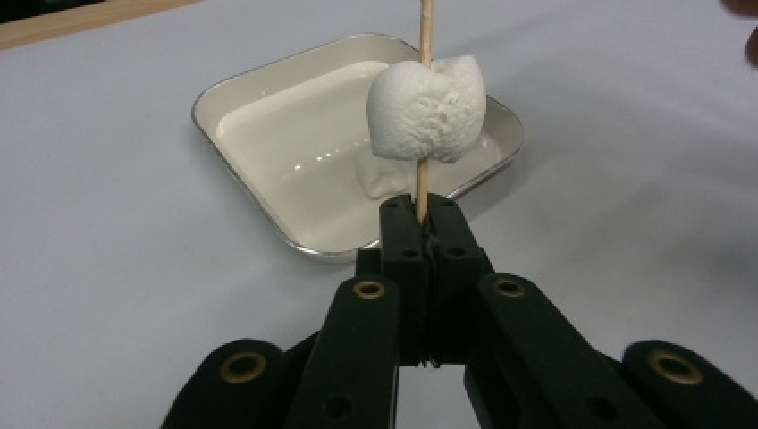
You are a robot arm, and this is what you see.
Could a parallel gripper set to 0.01 m close around the white marshmallow seen at (x=428, y=109)? -> no
Please tell me how long the white marshmallow seen at (x=428, y=109) is. Round it. -> about 0.03 m
Which one is farther, camera-wise: the white marshmallow seen at (x=428, y=109) or the shallow square cream dish seen at (x=269, y=95)? -> the shallow square cream dish
